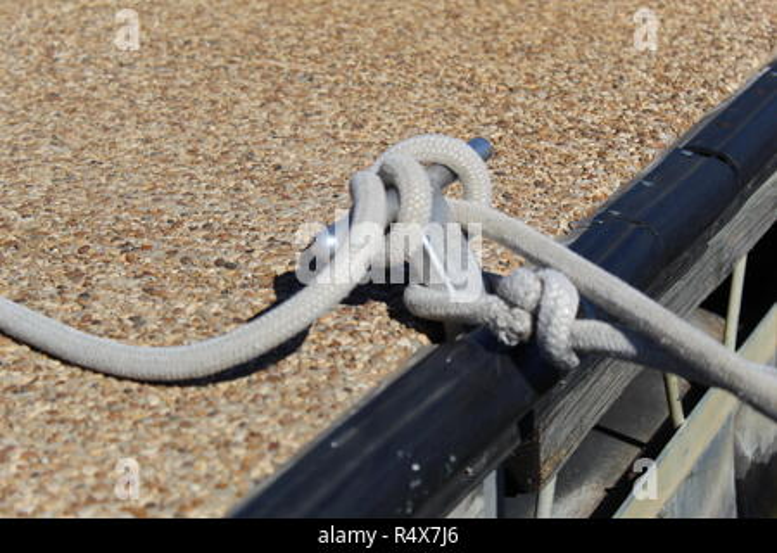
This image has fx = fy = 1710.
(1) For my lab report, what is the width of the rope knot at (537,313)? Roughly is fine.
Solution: 6 centimetres.
